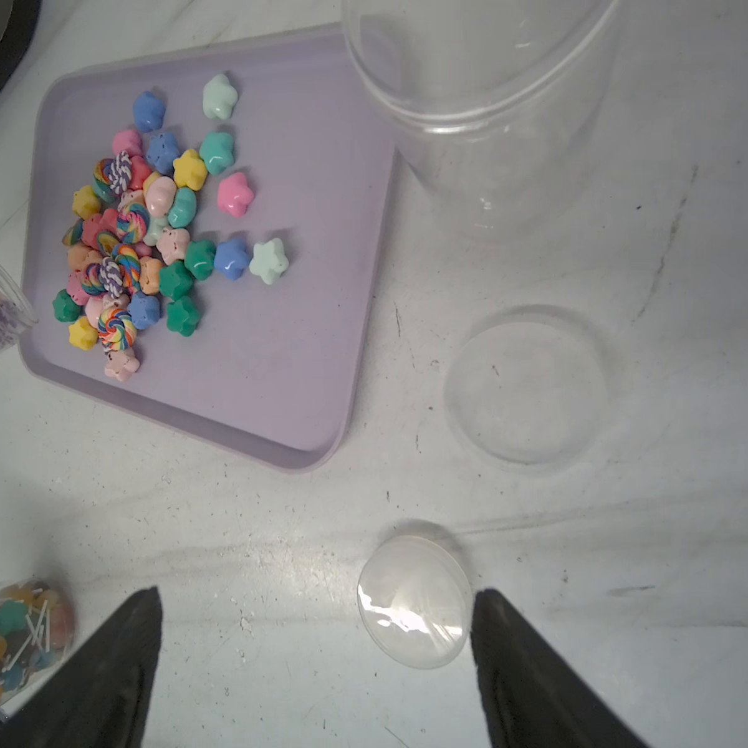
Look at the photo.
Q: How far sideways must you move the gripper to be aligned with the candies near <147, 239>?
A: For the candies near <147, 239>: 11 cm left.
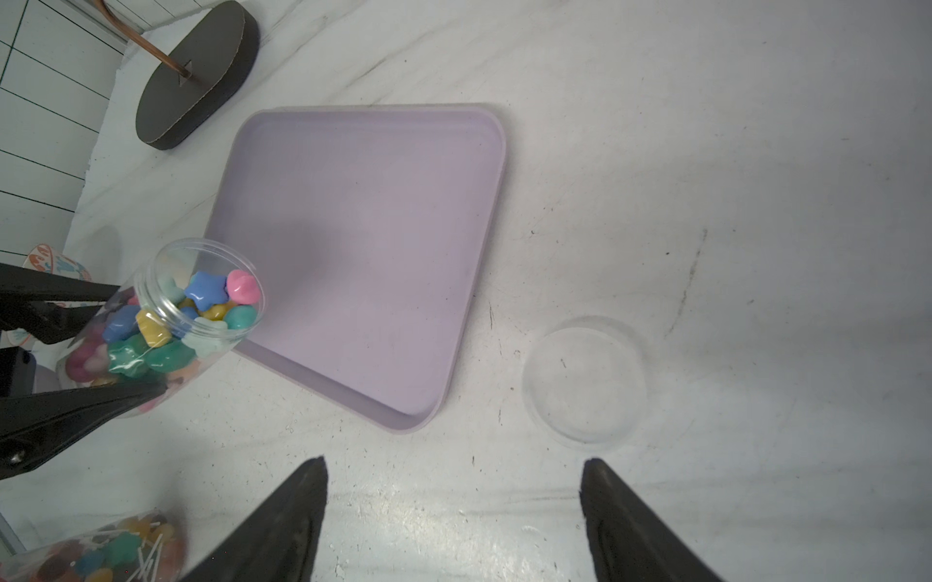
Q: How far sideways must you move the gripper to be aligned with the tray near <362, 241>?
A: For the tray near <362, 241>: 8 cm left.
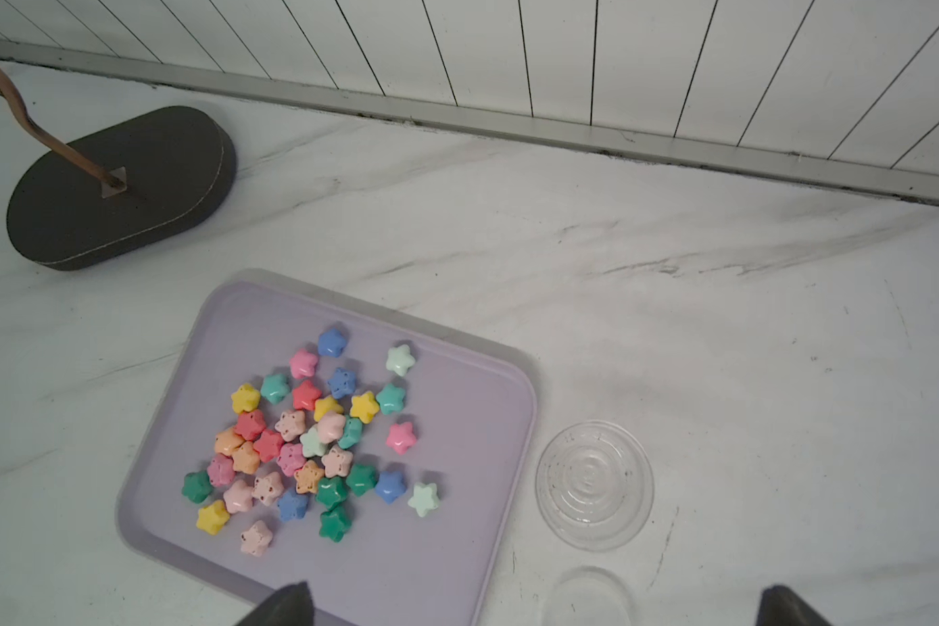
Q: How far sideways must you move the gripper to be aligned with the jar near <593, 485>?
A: For the jar near <593, 485>: 4 cm right.
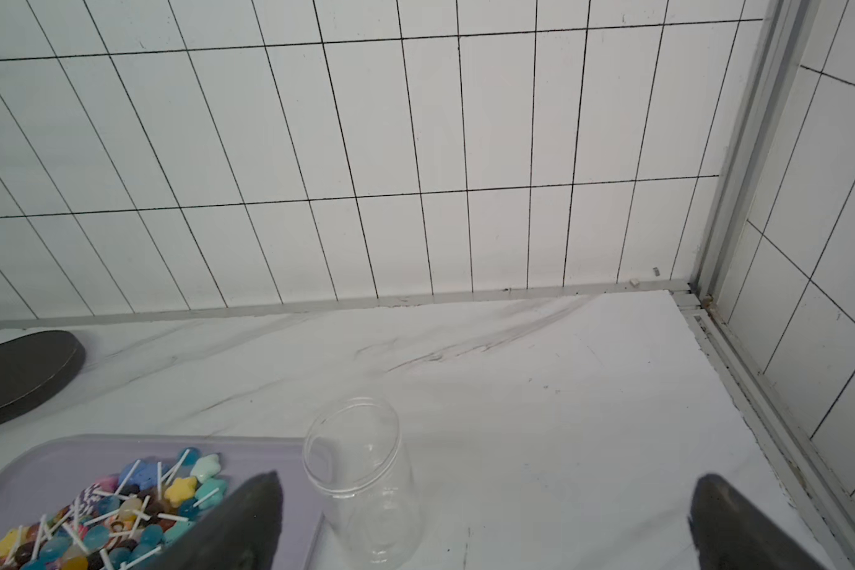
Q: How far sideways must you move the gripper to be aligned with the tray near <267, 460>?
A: For the tray near <267, 460>: 21 cm left.
